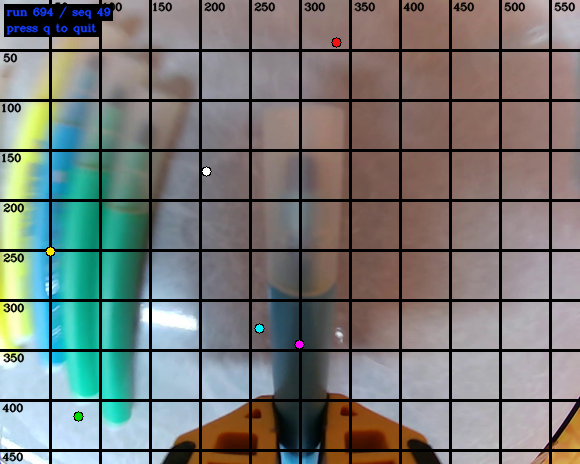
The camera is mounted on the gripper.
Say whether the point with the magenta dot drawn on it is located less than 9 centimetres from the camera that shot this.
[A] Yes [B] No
A

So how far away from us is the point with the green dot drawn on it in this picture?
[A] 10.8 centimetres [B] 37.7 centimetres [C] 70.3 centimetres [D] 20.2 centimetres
A

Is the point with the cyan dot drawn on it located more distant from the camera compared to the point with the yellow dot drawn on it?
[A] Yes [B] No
A

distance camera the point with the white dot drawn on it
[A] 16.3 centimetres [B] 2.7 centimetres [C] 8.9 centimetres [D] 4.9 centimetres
C

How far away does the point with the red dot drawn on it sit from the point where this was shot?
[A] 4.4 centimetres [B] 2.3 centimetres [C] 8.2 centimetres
C

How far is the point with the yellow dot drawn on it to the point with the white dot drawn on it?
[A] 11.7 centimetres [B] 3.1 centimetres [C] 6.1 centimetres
C

